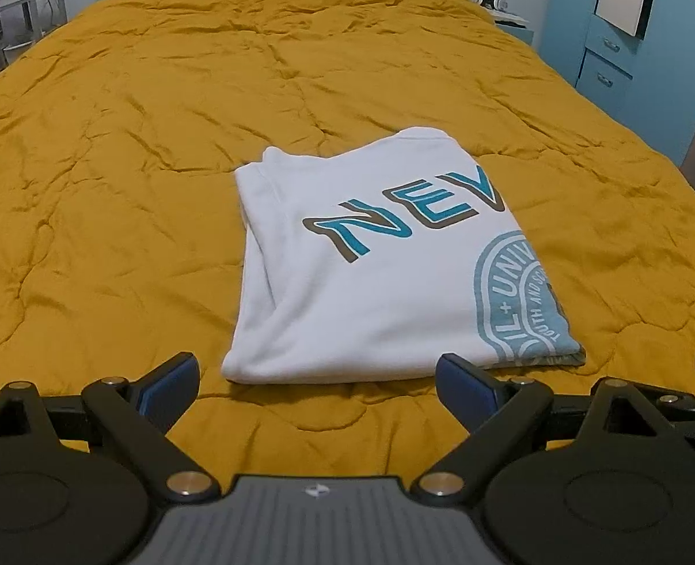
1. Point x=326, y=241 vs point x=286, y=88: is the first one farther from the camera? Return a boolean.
false
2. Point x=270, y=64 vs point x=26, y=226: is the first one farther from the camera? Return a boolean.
true
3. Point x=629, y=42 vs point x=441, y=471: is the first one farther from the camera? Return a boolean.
true
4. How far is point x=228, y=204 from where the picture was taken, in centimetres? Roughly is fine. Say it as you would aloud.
forty-one centimetres
